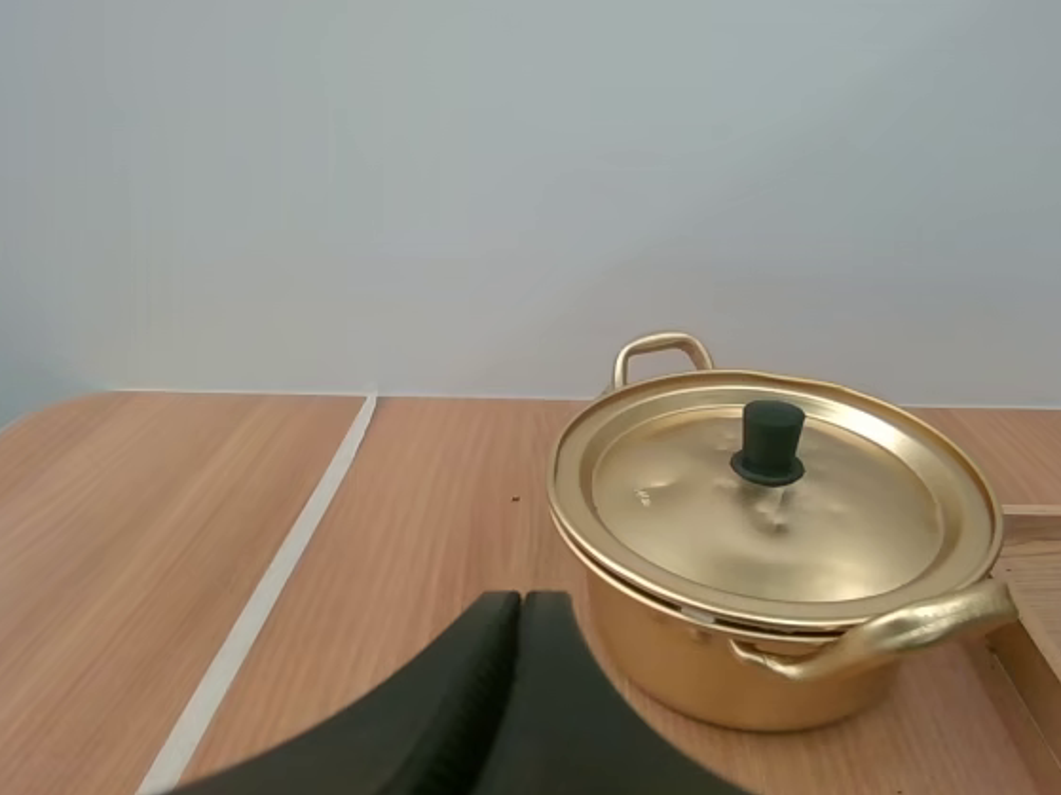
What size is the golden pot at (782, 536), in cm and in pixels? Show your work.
True size ≈ 15.7 cm
Edges: (549, 478), (995, 627)
Size in the image = √((995 - 549)² + (627 - 478)²) = 470 px
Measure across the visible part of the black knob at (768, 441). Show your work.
True size ≈ 3.1 cm
Edges: (767, 484), (770, 401)
Size in the image = √((770 - 767)² + (484 - 401)²) = 83 px
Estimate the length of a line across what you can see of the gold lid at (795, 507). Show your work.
True size ≈ 16.5 cm
Edges: (564, 433), (987, 570)
Size in the image = √((987 - 564)² + (570 - 433)²) = 445 px
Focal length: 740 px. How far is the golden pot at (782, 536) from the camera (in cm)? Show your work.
Distance from the camera = focal length · true size / size in the image = 740 · 15.7 / 470 = 24.7 cm
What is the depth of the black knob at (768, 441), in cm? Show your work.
Distance from the camera = focal length · true size / size in the image = 740 · 3.1 / 83 = 27.6 cm
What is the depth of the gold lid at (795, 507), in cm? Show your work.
Distance from the camera = focal length · true size / size in the image = 740 · 16.5 / 445 = 27.4 cm
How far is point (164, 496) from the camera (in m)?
0.39
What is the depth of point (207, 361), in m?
0.48
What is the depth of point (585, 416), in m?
0.32
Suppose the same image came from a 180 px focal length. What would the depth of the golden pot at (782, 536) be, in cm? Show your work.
Distance from the camera = focal length · true size / size in the image = 180 · 15.7 / 470 = 6.0 cm
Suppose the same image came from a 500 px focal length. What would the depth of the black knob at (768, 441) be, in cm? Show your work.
Distance from the camera = focal length · true size / size in the image = 500 · 3.1 / 83 = 18.7 cm
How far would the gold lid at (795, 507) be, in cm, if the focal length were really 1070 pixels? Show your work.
Distance from the camera = focal length · true size / size in the image = 1070 · 16.5 / 445 = 39.7 cm
